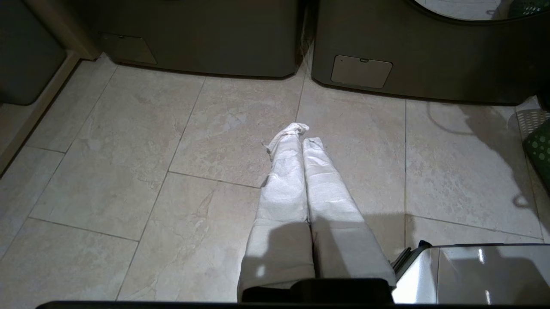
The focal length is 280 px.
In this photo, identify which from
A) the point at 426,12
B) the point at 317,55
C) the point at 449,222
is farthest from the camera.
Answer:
the point at 317,55

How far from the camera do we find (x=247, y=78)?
3.313ft

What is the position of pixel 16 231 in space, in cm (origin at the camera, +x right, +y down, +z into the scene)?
(-73.9, 20.9, 79.2)

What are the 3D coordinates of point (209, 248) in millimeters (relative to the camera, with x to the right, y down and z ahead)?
(-173, 242, 745)

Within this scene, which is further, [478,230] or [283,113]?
[283,113]

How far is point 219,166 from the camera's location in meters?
0.855

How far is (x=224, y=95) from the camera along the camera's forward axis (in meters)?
0.979

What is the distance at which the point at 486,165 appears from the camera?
811 mm

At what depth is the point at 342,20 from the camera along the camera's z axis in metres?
0.717

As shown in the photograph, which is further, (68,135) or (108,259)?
(68,135)

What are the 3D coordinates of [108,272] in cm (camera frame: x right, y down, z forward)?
(-43.9, 30.2, 72.9)

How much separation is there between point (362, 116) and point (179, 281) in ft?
2.381

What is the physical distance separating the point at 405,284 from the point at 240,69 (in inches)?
31.28

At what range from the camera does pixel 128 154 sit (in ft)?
2.912

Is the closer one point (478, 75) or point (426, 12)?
point (426, 12)

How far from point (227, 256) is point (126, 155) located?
468 mm

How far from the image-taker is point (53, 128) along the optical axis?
3.096ft

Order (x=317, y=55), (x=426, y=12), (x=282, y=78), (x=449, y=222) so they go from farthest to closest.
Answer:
(x=282, y=78) → (x=317, y=55) → (x=449, y=222) → (x=426, y=12)

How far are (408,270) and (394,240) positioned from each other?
29.2 centimetres

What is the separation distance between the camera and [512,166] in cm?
80.5

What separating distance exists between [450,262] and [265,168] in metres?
0.518

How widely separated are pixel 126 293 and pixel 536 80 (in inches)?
49.39

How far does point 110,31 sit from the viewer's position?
0.891 meters
